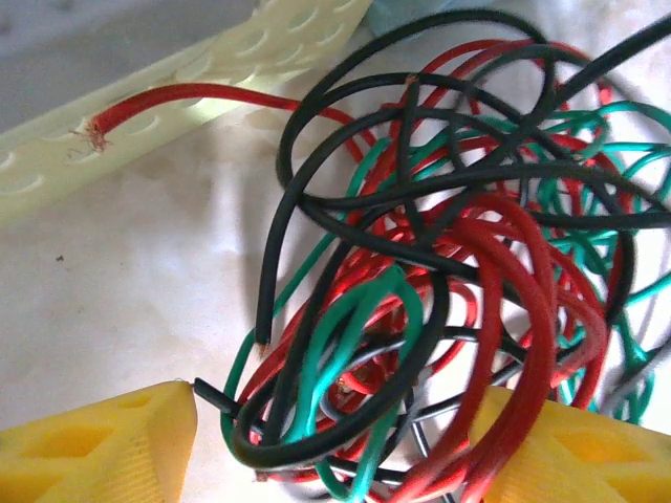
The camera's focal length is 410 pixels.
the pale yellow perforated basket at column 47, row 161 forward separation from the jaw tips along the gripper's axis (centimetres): 1.9
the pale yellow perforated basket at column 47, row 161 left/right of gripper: left
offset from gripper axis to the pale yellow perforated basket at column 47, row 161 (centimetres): 6.2 to the left, 5.1 up
